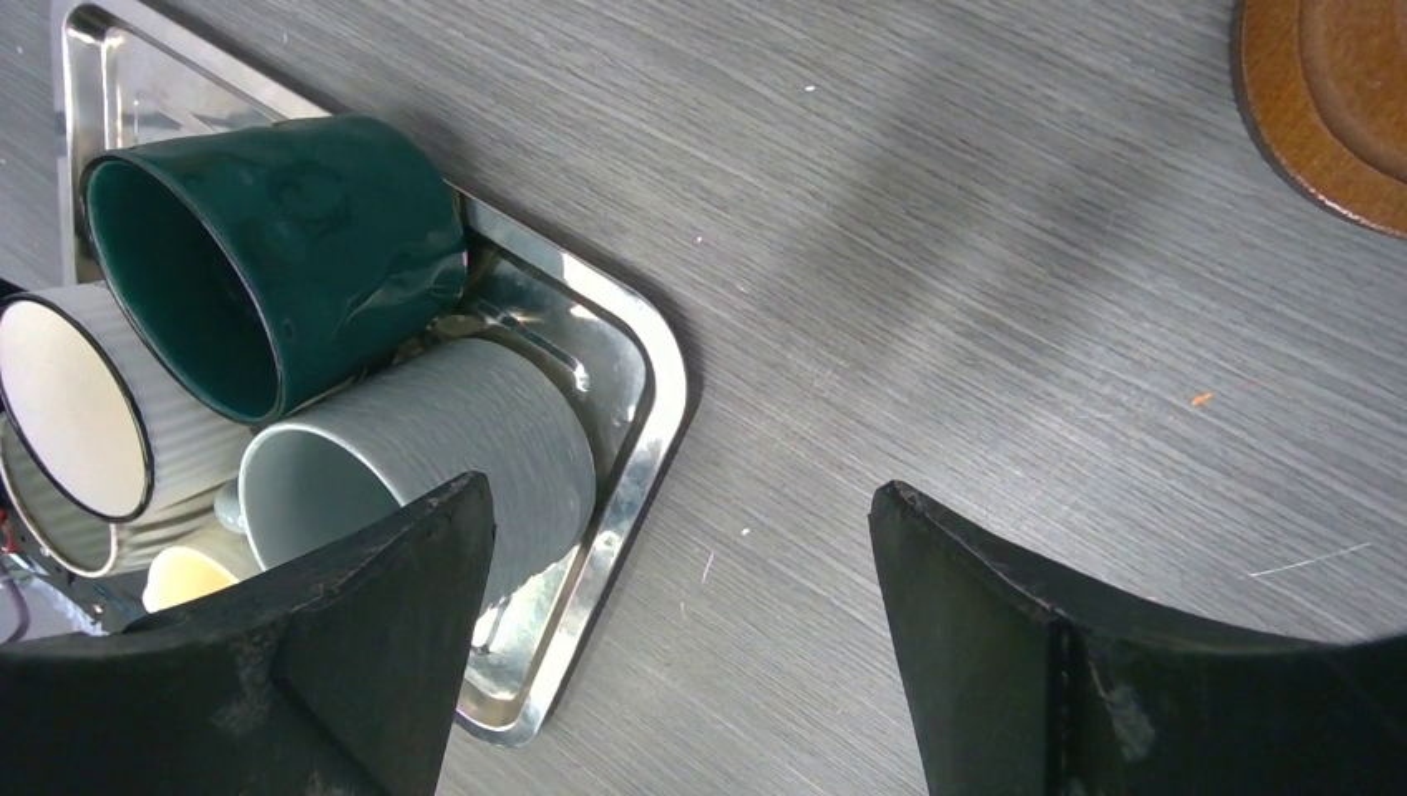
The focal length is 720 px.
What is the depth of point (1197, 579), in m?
0.209
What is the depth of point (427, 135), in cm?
27.0
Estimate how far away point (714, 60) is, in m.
0.218
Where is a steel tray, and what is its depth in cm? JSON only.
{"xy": [148, 83], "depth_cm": 32.4}
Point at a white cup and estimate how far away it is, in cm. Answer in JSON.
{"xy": [462, 413], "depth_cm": 24.0}
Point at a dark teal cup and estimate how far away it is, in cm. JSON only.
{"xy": [276, 232], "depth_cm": 20.4}
